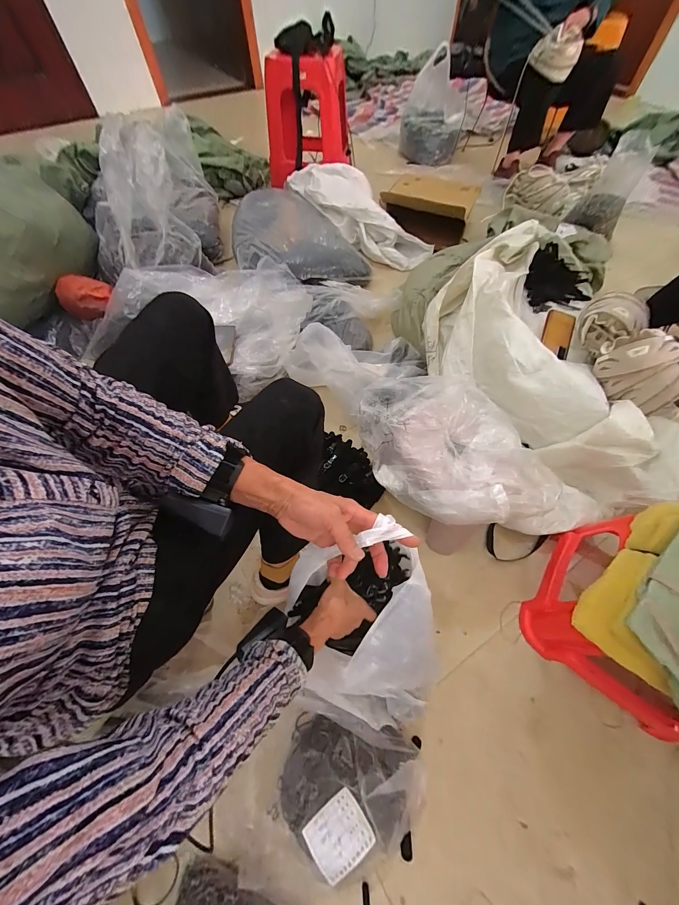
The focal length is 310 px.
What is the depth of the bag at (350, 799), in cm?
49.8
